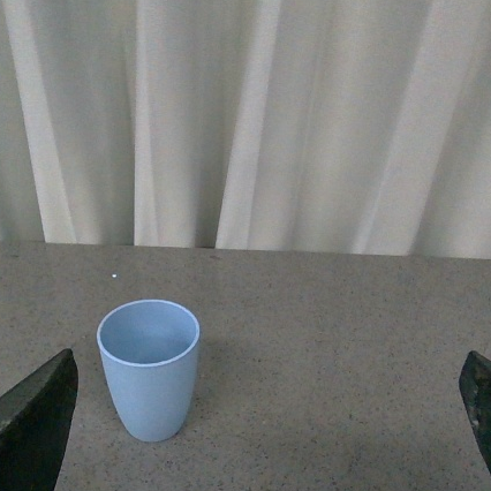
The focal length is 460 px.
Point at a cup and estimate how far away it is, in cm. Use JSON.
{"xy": [150, 374], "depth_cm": 32.6}
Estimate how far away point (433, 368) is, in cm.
47.8
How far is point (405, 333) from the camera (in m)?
0.526
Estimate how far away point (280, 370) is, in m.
0.467
